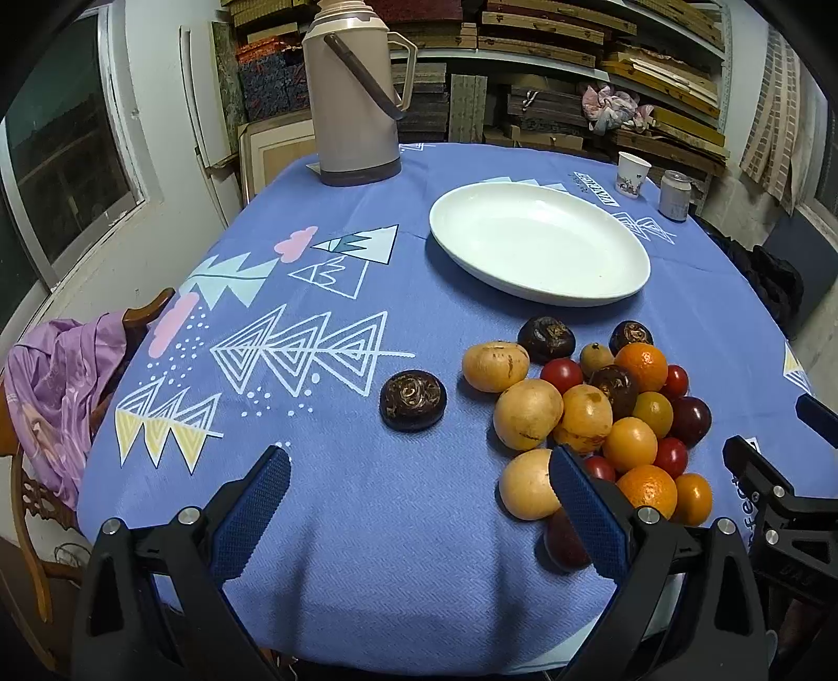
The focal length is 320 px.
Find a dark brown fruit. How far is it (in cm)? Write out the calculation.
Pixel: (411, 403)
Endpoints: (379, 400), (446, 400)
Size in pixels = 446 - 379 = 67 px
Actual size: about 4.3 cm
Distance = focal length * actual size / size in pixels = 320 * 4.3 / 67 = 20.5 cm
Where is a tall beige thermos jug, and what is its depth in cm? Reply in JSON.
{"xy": [356, 105], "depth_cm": 39.5}
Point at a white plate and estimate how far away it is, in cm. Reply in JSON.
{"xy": [542, 244], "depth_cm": 34.3}
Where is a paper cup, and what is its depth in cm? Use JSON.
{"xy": [632, 171], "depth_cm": 44.7}
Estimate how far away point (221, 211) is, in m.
1.260
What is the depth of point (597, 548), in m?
0.066
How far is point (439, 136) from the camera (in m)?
1.250
